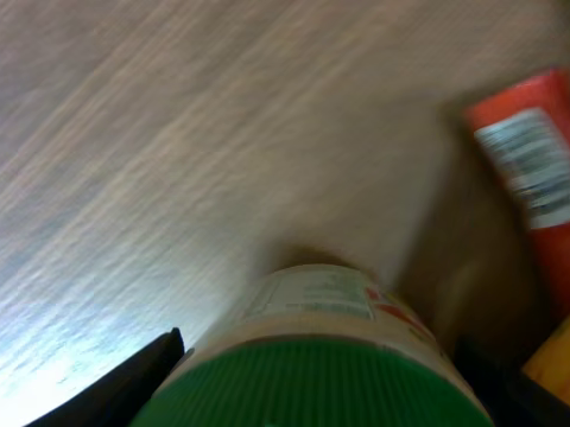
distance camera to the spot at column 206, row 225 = 130 mm
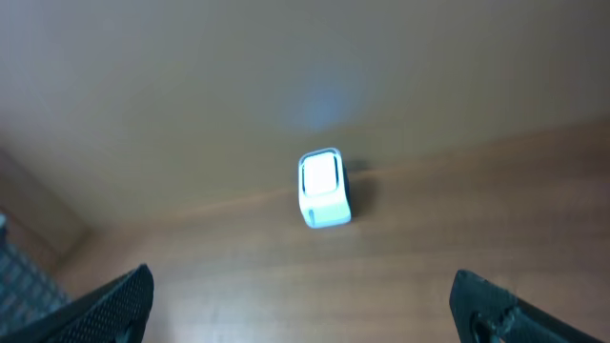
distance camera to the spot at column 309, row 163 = 623 mm
